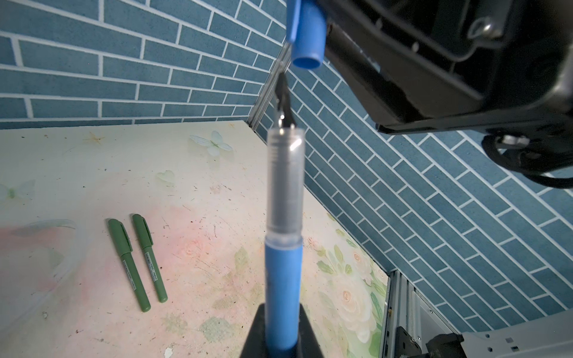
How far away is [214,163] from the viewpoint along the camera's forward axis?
512 mm

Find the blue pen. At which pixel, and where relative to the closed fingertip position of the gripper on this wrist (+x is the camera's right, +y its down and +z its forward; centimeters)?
(282, 272), offset (0.2, -3.0, -3.5)

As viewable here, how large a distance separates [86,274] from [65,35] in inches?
12.42

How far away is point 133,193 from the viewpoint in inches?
13.93

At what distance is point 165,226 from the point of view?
1.144ft

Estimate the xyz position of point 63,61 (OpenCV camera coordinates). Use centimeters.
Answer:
(-32.5, -19.1, 30.4)

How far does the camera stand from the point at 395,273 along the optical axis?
2.210 feet

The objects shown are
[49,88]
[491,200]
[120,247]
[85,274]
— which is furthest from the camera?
[491,200]

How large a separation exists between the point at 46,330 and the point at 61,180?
0.201 m

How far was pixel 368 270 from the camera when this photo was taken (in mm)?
594

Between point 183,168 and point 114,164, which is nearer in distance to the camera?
point 114,164

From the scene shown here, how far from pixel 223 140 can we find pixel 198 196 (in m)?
0.230

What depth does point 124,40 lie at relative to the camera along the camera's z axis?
0.338 meters

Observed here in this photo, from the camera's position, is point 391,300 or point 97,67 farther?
point 391,300

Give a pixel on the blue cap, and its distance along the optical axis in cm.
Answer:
(308, 41), 6.7 cm

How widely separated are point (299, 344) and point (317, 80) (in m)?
0.699

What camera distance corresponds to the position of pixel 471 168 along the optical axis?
508 mm

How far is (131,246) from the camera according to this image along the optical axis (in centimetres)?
30.1

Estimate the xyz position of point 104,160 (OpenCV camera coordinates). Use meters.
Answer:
(-0.313, -0.059, 0.360)
